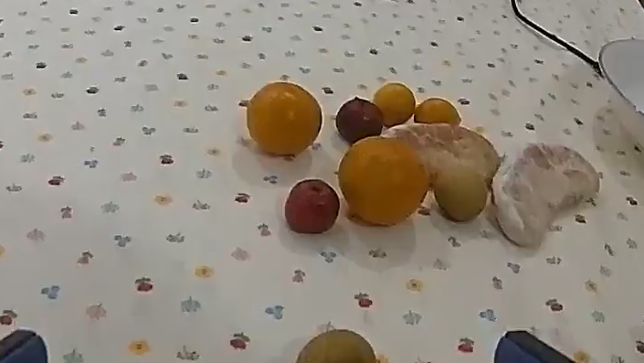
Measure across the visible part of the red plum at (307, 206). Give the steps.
Physical size ≈ 2.5 cm
Edges: (284, 206), (340, 206)
Size in the image = 340 - 284 = 56 px
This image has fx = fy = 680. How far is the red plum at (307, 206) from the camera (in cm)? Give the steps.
Depth = focal length · physical size / size in the image = 680 · 2.5 / 56 = 30.4 cm
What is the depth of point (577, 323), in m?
0.272
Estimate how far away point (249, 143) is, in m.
0.358
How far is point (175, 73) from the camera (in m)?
0.409
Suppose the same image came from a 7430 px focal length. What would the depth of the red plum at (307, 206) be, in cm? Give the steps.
Depth = focal length · physical size / size in the image = 7430 · 2.5 / 56 = 331.7 cm
